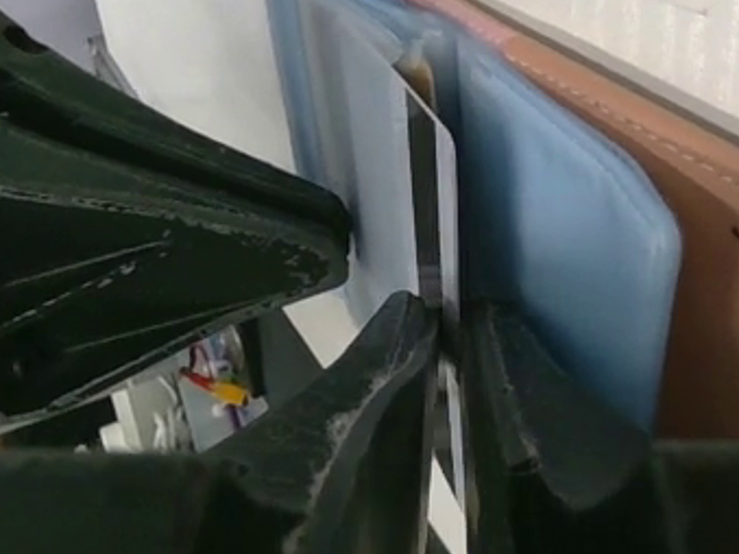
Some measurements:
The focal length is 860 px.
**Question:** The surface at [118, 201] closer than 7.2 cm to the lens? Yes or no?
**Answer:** no

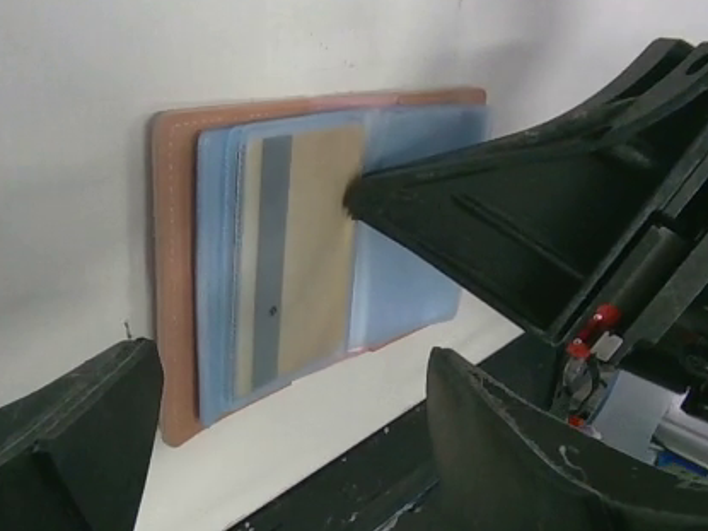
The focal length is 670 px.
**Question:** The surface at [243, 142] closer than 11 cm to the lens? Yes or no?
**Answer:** no

